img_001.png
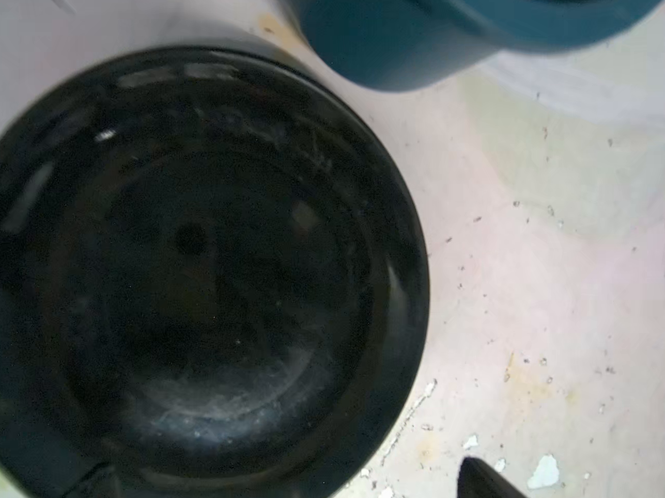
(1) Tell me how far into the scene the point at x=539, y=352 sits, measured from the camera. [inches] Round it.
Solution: 7
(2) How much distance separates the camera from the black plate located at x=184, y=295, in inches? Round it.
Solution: 4
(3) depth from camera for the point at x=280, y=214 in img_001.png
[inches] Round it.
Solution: 5
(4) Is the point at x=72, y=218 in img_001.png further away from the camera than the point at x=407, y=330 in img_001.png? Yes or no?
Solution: no
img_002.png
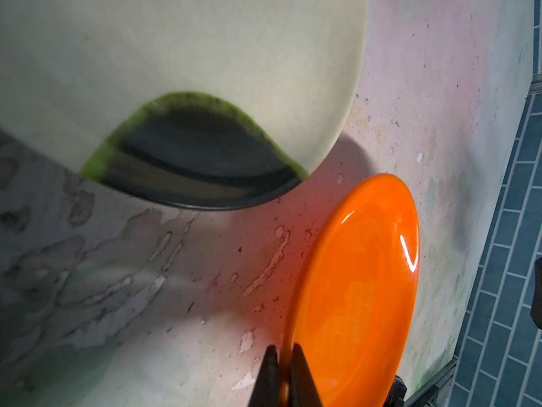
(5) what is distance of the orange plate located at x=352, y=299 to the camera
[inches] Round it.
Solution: 5
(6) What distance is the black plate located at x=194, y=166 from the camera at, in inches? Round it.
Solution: 3
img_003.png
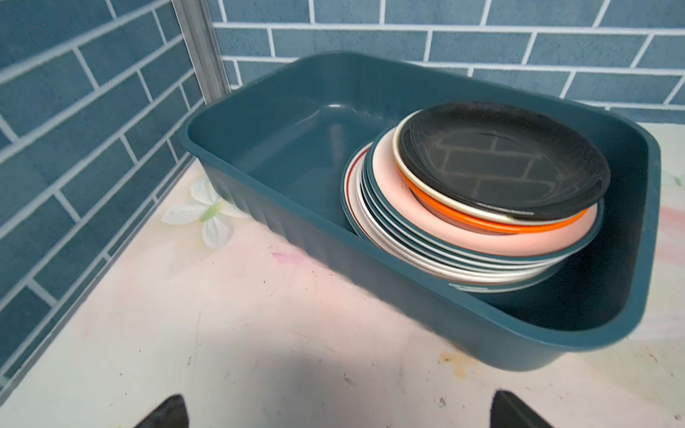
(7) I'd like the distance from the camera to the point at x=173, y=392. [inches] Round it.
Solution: 8
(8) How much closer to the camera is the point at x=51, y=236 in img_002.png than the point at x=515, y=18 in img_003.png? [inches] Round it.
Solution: 12
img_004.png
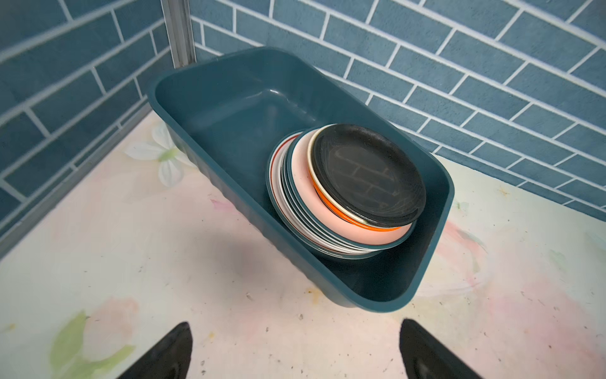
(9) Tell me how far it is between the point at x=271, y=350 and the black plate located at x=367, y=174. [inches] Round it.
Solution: 8
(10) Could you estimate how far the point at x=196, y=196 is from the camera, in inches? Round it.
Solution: 11
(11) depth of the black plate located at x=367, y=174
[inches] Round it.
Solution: 11
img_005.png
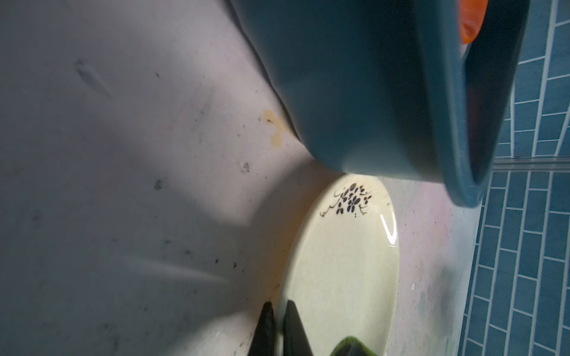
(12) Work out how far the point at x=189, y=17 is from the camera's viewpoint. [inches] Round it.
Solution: 3
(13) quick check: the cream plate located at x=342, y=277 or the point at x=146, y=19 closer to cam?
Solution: point at x=146, y=19
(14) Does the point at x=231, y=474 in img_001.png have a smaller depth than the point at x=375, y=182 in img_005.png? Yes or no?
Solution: yes
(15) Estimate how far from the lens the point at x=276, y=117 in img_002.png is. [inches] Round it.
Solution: 4
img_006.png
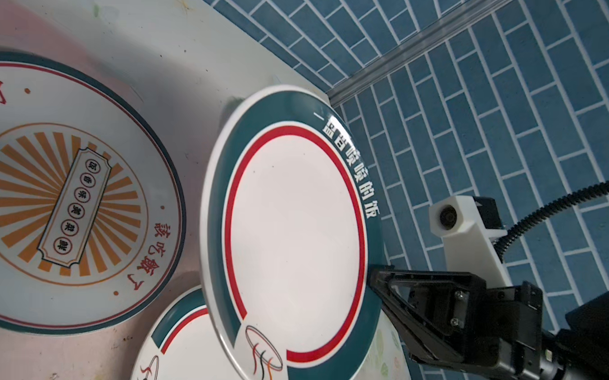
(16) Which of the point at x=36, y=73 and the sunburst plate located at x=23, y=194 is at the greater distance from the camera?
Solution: point at x=36, y=73
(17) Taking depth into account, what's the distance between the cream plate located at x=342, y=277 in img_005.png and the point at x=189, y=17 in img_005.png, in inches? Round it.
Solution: 6
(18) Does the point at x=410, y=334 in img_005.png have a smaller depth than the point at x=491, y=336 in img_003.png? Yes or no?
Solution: no
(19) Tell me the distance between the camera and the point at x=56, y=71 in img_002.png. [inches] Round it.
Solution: 3
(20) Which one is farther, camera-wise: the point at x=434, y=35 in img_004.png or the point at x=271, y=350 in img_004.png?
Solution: point at x=434, y=35 in img_004.png
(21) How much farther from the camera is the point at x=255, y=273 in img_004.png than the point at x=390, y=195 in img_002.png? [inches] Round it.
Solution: 4
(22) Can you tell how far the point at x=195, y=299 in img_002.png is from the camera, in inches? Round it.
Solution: 4
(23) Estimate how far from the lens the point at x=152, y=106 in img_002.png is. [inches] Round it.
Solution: 3
